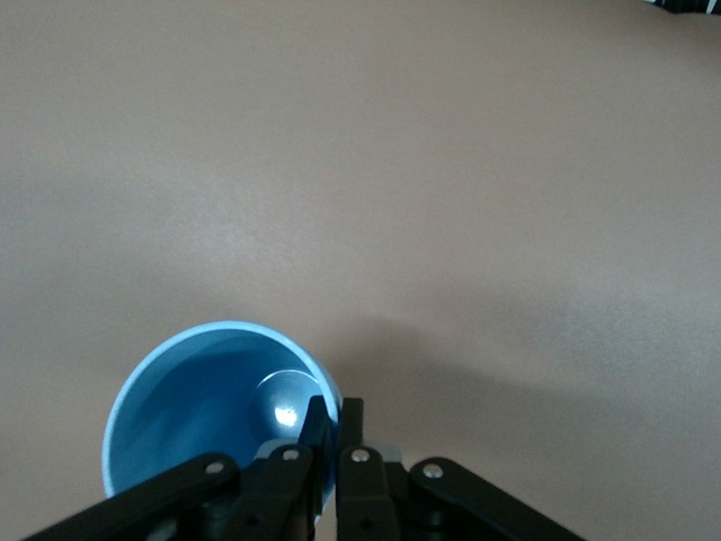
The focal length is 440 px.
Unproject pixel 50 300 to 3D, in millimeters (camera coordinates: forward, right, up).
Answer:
(318, -231, -18)

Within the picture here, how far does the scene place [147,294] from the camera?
31.3 cm

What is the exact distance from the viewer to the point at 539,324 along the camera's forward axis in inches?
11.68

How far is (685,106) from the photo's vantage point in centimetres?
29.1

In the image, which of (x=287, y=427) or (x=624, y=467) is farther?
(x=624, y=467)

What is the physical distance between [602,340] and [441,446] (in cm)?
13.1

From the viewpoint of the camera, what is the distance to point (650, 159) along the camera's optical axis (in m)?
0.292

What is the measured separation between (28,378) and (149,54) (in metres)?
0.253

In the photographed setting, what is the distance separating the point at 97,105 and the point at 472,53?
27.1cm

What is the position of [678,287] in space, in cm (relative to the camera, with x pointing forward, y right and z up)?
(29.1, 21.2, -0.8)

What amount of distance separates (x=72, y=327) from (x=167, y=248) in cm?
9.2

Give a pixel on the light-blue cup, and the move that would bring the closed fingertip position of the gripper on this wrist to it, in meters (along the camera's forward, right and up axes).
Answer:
[193,406], offset (0.030, -0.066, 0.004)

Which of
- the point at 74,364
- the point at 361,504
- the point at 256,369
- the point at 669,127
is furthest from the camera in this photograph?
the point at 74,364

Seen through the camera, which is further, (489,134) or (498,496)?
(489,134)

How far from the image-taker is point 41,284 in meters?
0.318

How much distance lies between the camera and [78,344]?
31.7 centimetres

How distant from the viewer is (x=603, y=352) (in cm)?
29.4

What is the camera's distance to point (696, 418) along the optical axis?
0.291 metres
